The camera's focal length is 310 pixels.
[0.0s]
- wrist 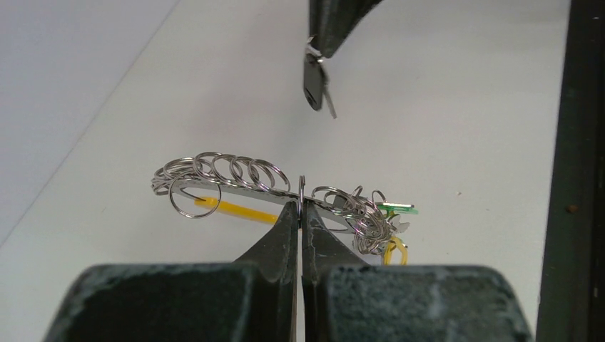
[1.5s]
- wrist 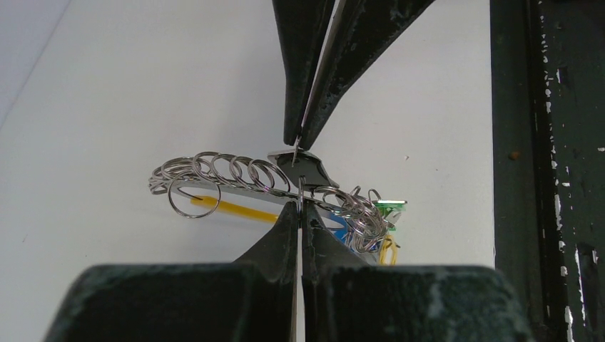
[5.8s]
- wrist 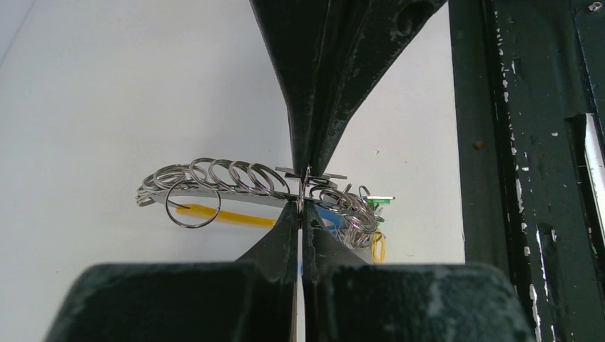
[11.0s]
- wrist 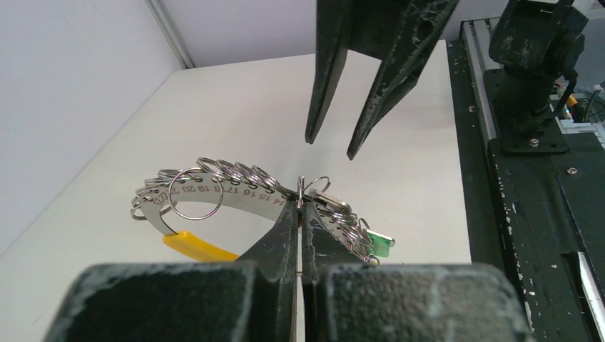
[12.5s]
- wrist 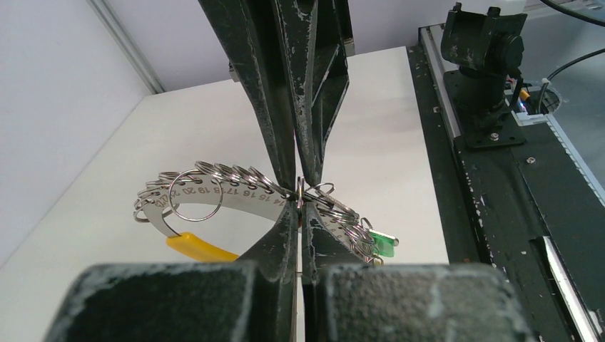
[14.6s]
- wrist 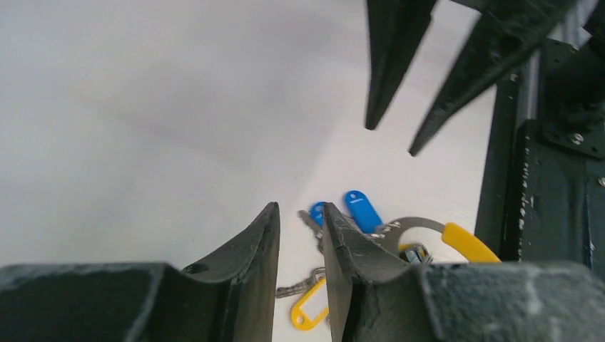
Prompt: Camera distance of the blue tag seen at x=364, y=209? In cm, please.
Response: 28.6

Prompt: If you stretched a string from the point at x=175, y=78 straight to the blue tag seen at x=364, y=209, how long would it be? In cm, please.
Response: 26.2

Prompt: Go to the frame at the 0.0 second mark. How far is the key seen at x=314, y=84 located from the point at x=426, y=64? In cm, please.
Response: 23.7

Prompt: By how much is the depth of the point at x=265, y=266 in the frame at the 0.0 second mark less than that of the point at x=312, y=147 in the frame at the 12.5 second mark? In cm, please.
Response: 6.7

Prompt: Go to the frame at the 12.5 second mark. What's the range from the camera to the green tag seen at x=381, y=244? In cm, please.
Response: 18.1

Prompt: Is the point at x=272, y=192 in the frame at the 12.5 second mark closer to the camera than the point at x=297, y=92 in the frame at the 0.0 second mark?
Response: yes

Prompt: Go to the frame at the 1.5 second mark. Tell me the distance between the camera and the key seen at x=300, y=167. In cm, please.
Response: 13.9

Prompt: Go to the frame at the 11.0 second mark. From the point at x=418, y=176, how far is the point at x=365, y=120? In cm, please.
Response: 26.6

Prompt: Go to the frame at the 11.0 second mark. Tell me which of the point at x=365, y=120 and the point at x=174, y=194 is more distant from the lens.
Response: point at x=365, y=120

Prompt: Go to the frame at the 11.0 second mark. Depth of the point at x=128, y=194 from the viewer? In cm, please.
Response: 52.7

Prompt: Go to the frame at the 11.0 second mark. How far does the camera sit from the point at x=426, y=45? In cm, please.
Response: 16.2

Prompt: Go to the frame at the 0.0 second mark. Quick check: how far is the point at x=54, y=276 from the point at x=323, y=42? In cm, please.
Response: 48.3

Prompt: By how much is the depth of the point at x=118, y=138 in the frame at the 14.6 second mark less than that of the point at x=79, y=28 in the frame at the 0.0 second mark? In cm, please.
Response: 21.5

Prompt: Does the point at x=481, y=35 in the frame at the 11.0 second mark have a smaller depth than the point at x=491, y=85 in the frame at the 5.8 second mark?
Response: no

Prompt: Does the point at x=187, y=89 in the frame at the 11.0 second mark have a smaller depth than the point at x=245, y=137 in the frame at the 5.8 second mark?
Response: no

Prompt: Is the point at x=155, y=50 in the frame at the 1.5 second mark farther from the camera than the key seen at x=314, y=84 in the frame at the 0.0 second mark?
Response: yes

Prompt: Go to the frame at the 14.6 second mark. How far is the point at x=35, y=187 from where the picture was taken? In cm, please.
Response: 27.8

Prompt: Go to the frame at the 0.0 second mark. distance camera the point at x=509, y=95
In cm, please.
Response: 31.7

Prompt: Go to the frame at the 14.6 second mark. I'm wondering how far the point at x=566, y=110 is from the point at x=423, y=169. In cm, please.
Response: 20.0

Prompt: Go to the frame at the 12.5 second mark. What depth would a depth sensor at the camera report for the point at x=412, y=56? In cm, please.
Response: 64.2

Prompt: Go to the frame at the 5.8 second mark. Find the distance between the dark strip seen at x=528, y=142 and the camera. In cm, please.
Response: 25.1

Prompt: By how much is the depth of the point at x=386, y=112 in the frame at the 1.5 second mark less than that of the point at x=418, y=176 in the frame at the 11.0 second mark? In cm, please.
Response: 11.1

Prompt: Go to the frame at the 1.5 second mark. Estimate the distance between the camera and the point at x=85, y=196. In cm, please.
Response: 38.1

